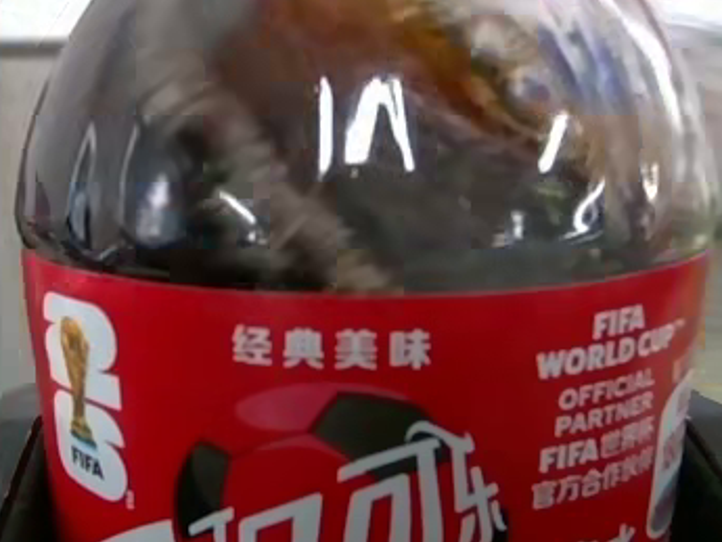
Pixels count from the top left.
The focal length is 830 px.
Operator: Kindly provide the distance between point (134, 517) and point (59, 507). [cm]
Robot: 1.0
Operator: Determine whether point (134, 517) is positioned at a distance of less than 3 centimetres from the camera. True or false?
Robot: false
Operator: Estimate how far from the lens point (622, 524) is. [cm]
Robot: 6.5
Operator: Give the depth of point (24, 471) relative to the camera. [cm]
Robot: 6.7
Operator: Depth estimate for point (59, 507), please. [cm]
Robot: 6.6
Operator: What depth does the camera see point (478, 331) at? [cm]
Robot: 5.7
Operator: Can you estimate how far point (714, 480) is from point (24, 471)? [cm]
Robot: 5.9
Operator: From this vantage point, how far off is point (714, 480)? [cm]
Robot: 7.2
